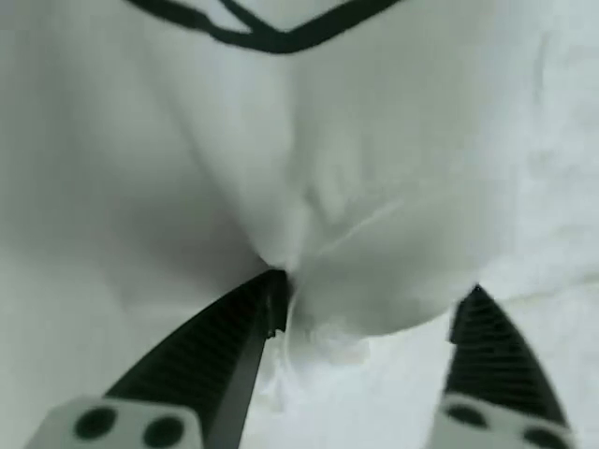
1. Is the spot at (425, 96) further back in the scene than the spot at (60, 248)?
No.
2. Work out how far the spot at (518, 81) is from the camera's viewpoint.
4in.
3. distance camera the spot at (419, 198)
5in.
